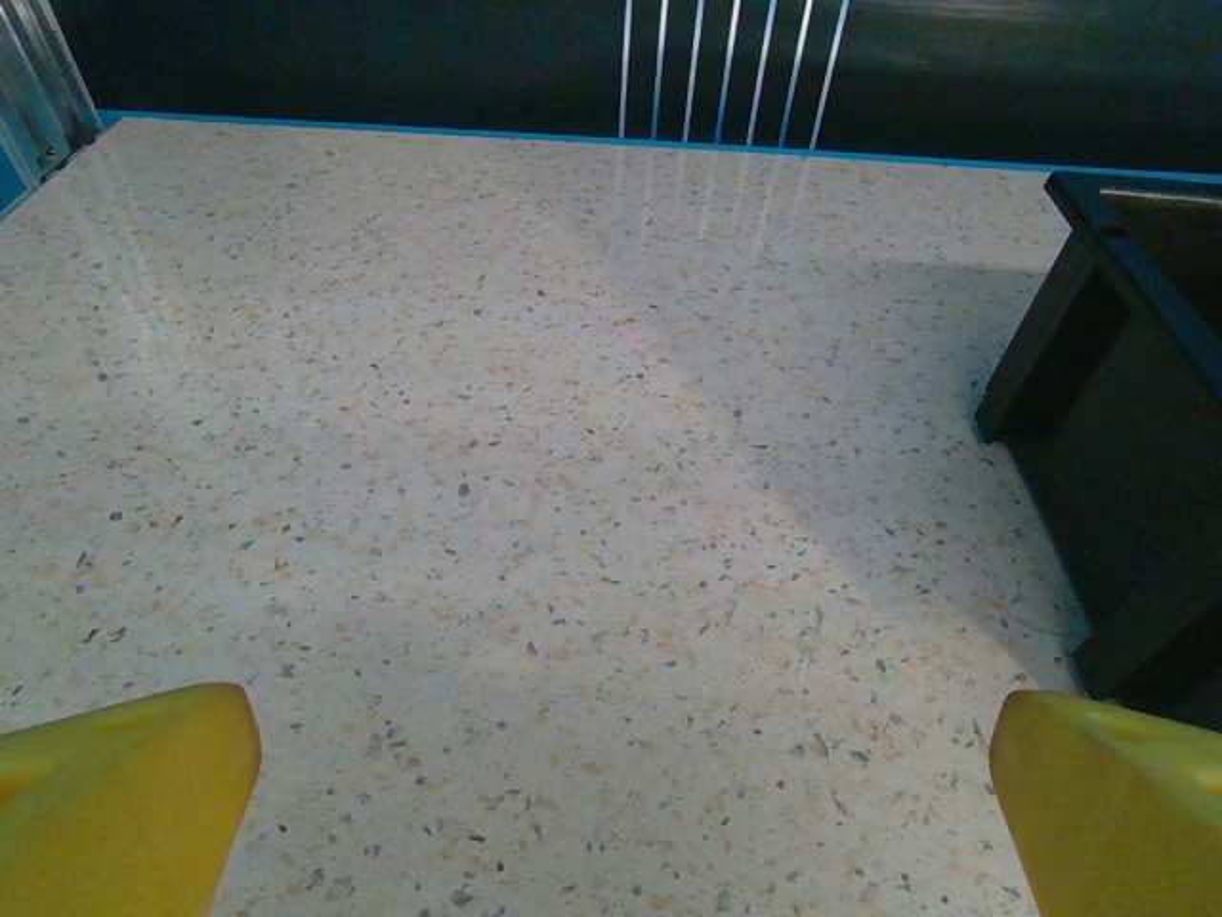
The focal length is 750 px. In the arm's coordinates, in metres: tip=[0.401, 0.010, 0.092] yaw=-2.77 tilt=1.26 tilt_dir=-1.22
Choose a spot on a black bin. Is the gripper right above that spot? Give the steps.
Black bin: at (1100, 402)
Spot straight below the gripper: (594, 908)
Offset right in the picture ~ 0.130 m
Offset up in the picture ~ 0.111 m
Picture right, in the arm's axes = (cos(yaw), sin(yaw)) = (cos(-2.77), sin(-2.77)) = (-0.932, -0.363)
Picture up, in the arm's axes = (-sin(yaw), cos(yaw)) = (0.363, -0.932)
Move = offset right * picture right + offset up * picture up = 0.130 * (-0.932, -0.363) + 0.111 * (0.363, -0.932) = (-0.081, -0.151) m
Target = tip + move = (0.401, 0.010) + (-0.081, -0.151) = (0.320, -0.141) m
Length of the move = sqrt((-0.081)**2 + (-0.151)**2) = 0.171 m
Lined up (within 0.02 m)? 0.171 >= 0.02, so no
